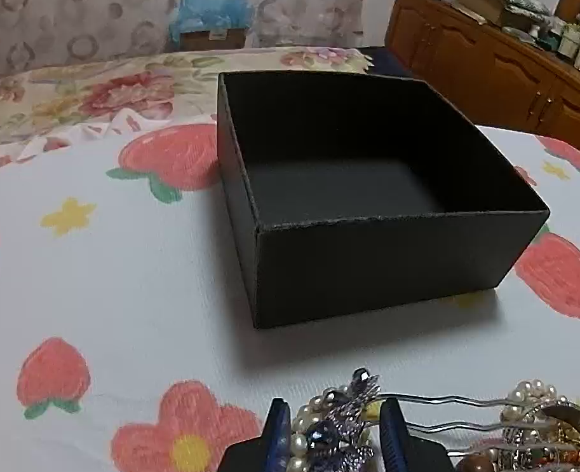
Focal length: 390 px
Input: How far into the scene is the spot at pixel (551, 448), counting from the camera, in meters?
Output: Somewhere near 0.105m.
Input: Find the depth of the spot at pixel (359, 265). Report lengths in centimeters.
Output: It's 13.7cm away.
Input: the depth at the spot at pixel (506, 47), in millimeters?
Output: 1285mm or so.
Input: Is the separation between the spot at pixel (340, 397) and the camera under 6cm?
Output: no
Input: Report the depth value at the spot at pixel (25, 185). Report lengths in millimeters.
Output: Maybe 213mm.
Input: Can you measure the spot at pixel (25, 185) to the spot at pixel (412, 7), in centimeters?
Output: Straight line: 214.6cm.
